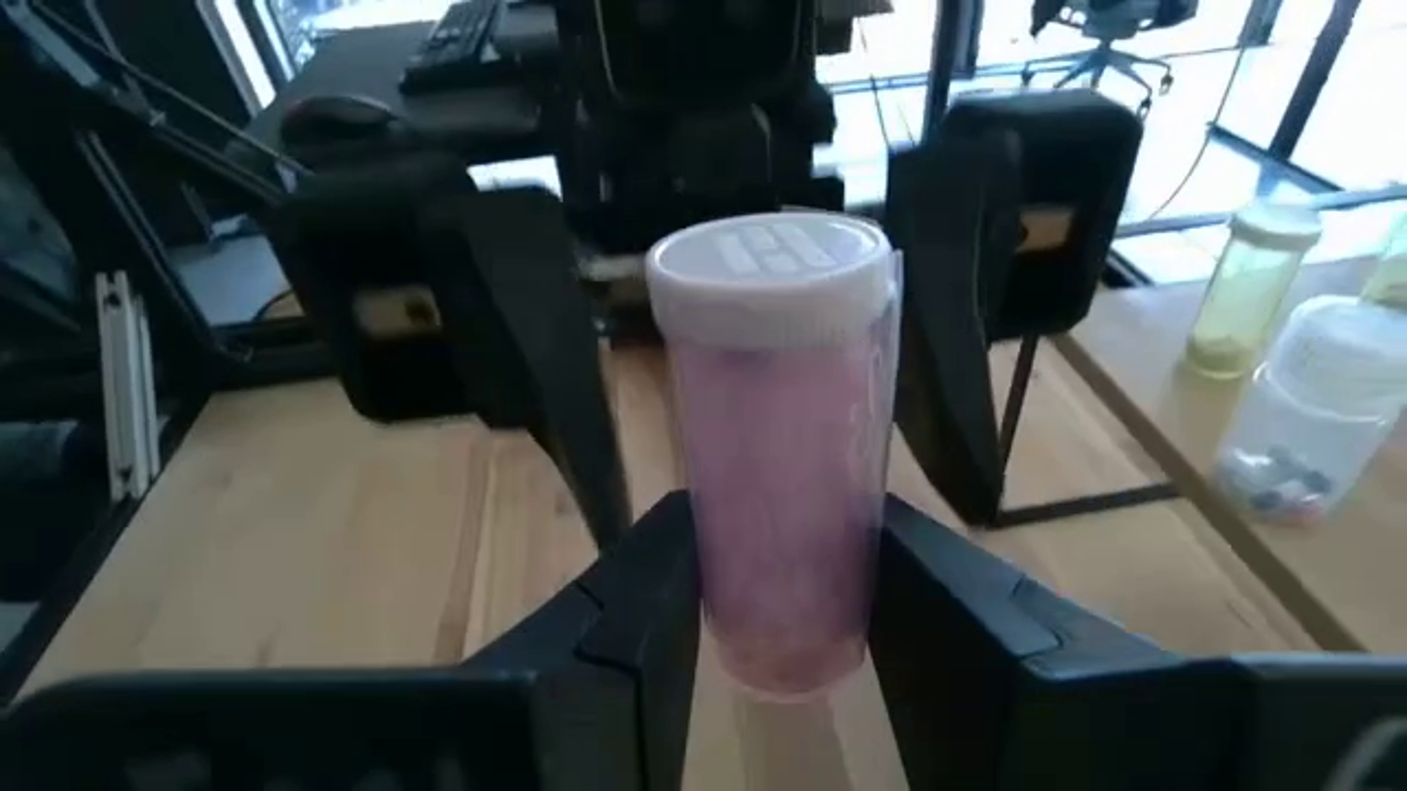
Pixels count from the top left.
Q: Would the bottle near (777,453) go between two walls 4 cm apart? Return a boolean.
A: True
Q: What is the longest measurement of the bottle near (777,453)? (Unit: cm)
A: 6.2 cm
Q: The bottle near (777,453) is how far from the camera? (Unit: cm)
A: 8.0 cm
